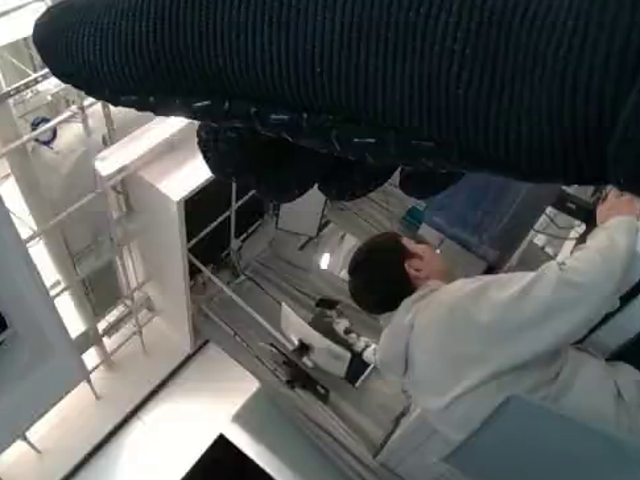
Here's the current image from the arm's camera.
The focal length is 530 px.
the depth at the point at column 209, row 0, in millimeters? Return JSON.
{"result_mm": 72}

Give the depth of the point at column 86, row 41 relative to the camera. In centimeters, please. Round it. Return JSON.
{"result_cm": 8}

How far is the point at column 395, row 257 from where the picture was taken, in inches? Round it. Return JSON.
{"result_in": 48}

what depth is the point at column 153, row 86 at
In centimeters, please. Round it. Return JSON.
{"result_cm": 8}

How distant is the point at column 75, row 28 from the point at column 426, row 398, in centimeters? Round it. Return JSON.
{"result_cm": 111}

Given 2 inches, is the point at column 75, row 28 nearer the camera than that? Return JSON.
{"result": false}

